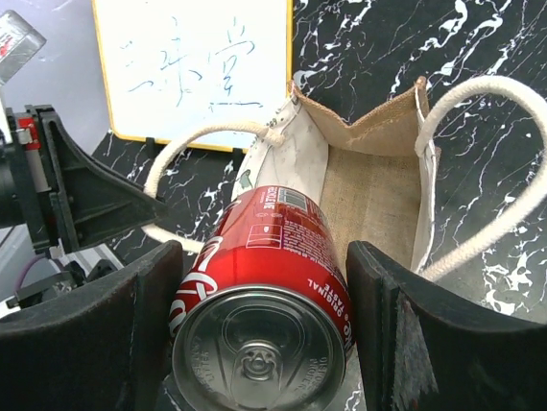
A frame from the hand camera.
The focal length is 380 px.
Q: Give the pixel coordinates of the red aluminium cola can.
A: (263, 307)
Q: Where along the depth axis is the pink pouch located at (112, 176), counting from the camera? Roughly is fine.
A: no pink pouch visible
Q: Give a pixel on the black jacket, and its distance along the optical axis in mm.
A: no black jacket visible
